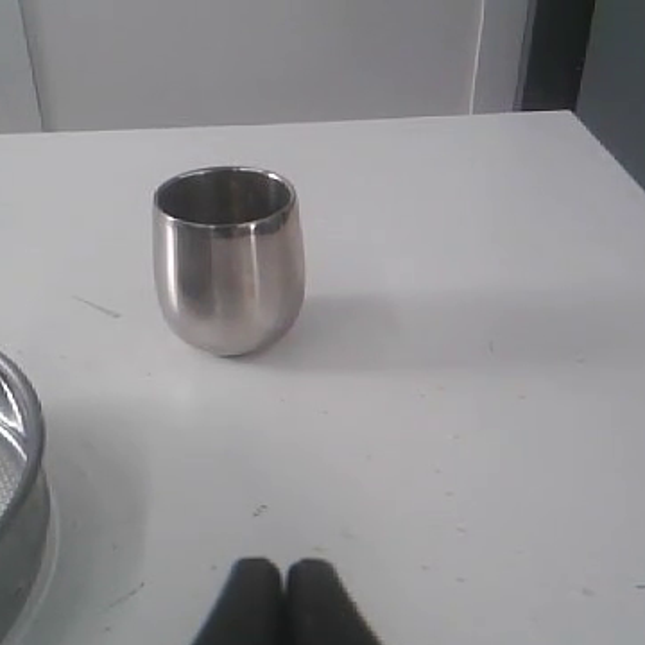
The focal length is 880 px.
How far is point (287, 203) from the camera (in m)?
0.420
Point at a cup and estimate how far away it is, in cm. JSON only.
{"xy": [230, 260], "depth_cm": 39.7}
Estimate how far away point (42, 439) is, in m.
0.325
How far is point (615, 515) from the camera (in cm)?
34.6
